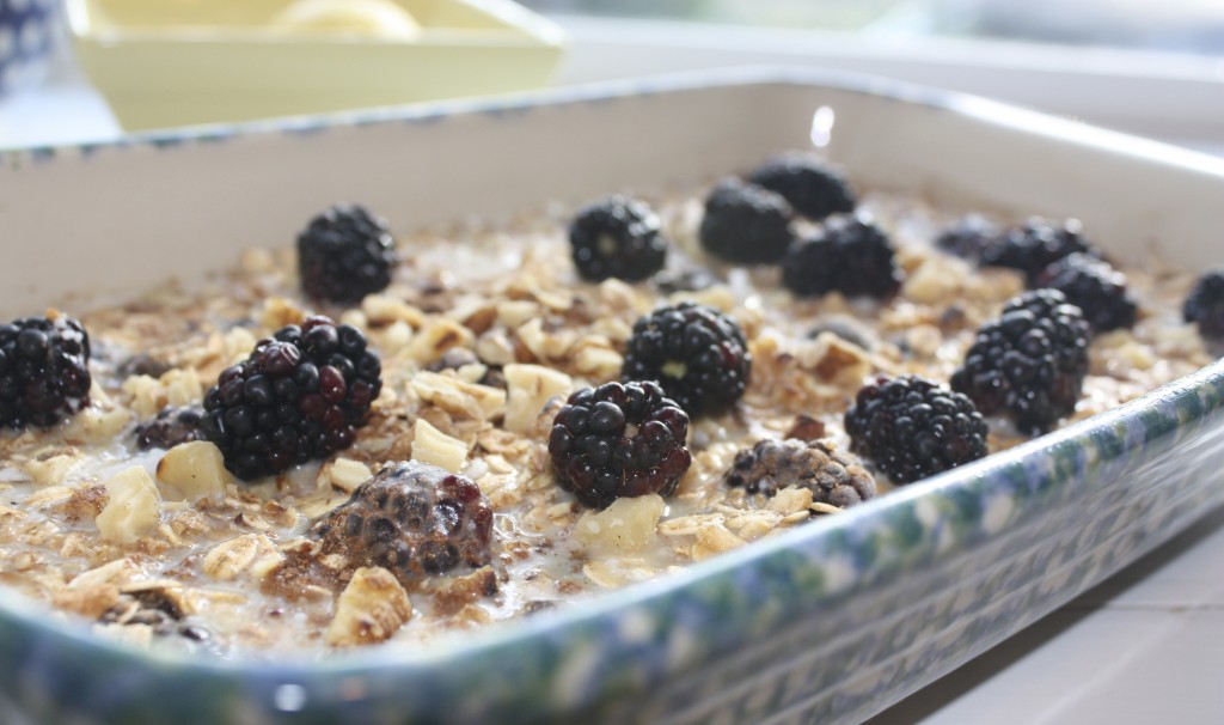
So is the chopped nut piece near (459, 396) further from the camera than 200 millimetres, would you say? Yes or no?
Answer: yes
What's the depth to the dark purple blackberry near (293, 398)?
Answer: about 274 millimetres
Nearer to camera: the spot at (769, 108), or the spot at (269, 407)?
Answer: the spot at (269, 407)
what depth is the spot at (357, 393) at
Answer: about 281 millimetres
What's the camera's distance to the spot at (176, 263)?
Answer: about 344 millimetres
